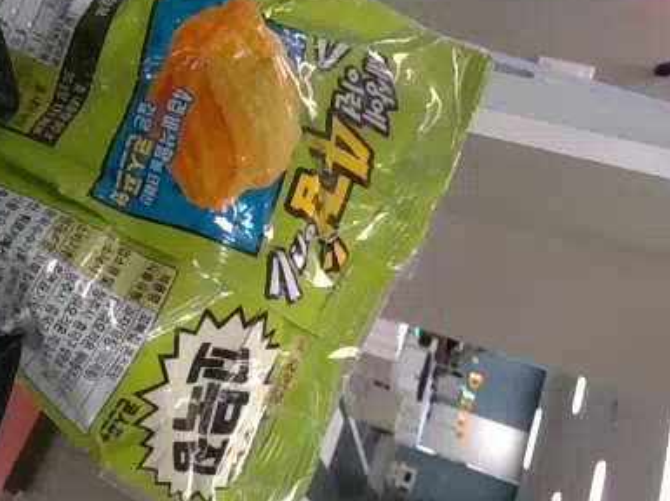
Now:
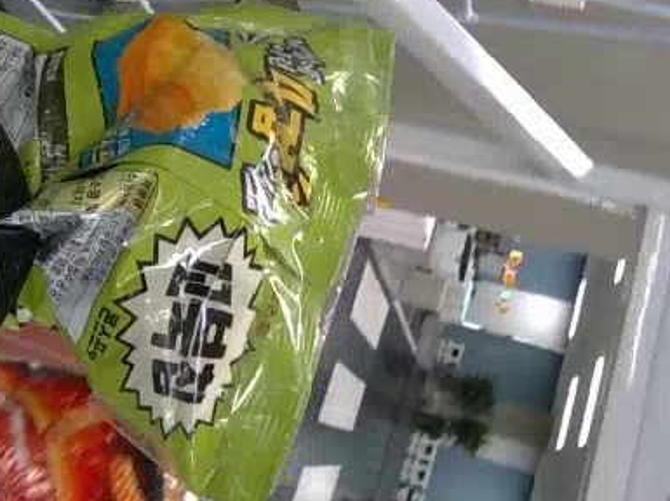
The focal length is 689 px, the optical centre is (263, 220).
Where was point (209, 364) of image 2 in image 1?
moved
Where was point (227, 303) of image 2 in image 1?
moved
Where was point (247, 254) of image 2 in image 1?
moved
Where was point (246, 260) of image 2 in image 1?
moved
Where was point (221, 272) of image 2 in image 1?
moved
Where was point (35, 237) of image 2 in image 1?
moved
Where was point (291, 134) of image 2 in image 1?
moved
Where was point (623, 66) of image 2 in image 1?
[629, 172]
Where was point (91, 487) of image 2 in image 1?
out of view
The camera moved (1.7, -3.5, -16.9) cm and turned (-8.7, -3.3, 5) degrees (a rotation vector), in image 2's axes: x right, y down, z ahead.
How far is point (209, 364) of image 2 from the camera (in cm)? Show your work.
Same point in image 1: it moved, so can't triangulate
Depth ≈ 16.4 cm
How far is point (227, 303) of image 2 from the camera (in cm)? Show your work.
Same point in image 1: it moved, so can't triangulate
Depth ≈ 16.6 cm
